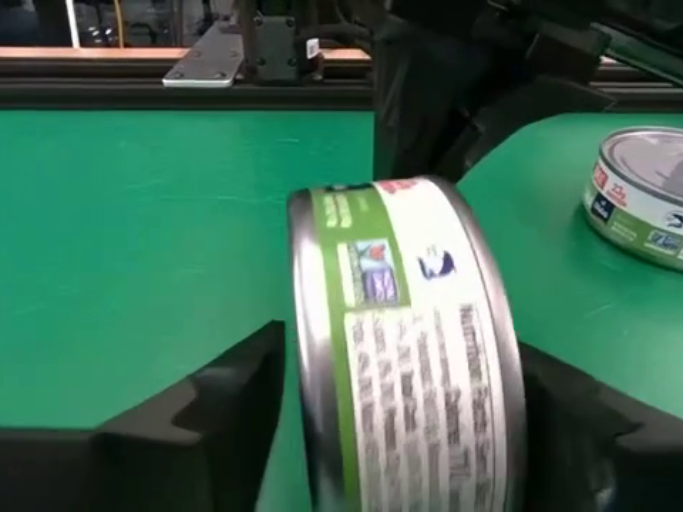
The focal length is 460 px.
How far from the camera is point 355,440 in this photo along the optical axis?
6.9cm

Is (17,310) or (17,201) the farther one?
(17,201)

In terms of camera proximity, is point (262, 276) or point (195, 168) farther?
point (195, 168)

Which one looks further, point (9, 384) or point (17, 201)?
point (17, 201)

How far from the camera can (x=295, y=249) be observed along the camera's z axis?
0.082m

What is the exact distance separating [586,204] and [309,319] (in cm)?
20.4

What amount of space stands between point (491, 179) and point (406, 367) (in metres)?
0.215

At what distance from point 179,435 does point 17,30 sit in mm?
2587

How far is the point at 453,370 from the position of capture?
71mm

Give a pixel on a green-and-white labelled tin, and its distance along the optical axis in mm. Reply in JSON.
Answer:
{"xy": [410, 342], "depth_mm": 72}

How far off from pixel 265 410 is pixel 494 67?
0.333 ft

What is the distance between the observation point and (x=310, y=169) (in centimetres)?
26.7

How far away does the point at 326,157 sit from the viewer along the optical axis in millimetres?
280

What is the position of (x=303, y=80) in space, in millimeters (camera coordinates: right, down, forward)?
(-28, -130, 342)

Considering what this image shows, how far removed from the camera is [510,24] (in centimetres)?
11.6

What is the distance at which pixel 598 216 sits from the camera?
221 millimetres

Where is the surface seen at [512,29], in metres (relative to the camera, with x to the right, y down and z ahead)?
(0.043, -0.057, 0.116)

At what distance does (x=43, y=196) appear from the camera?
24.0cm
